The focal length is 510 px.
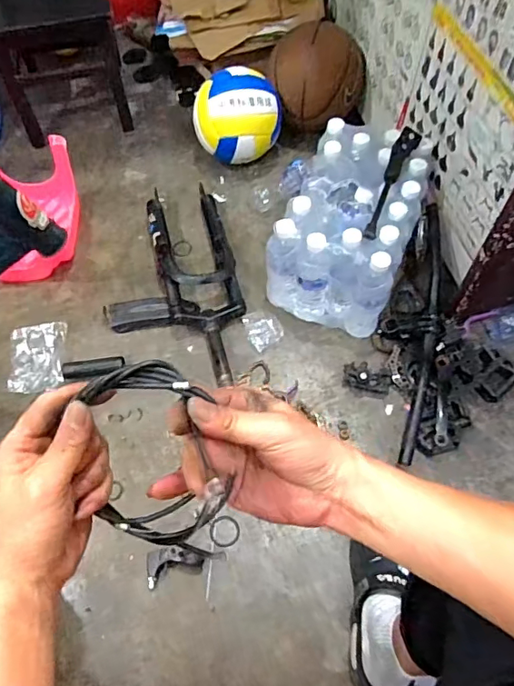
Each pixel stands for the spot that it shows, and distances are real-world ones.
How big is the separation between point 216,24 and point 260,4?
0.126m

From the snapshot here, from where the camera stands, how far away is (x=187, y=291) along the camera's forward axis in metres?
1.140

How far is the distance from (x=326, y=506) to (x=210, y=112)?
103.7cm

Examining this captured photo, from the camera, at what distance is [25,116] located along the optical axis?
4.099 ft

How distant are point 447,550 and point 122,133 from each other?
1.345m

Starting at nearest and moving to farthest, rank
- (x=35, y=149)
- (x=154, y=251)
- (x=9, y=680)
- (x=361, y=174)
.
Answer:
(x=9, y=680) → (x=361, y=174) → (x=154, y=251) → (x=35, y=149)

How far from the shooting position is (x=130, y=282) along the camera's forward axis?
3.716ft

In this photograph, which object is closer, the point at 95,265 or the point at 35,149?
the point at 95,265

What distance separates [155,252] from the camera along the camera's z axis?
1.118 metres

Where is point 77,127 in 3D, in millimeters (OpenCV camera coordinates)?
(-493, -590, 1387)

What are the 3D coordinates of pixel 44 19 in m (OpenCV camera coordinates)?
(-0.533, -0.811, 1.271)

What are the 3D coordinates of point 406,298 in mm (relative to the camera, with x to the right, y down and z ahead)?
(311, -92, 1072)

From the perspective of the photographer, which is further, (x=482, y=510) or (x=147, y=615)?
(x=147, y=615)

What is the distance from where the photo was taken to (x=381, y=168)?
99.7cm

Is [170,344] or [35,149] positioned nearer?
[170,344]

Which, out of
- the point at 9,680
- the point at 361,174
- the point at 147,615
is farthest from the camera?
the point at 361,174

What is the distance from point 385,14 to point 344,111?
21.0 cm

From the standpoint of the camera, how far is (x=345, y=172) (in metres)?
0.970

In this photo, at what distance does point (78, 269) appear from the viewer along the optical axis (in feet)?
3.757

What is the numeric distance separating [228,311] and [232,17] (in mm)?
779

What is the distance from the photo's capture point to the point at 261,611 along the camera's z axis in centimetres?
79.3

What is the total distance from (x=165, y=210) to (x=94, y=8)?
546 mm

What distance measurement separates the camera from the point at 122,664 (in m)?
0.751
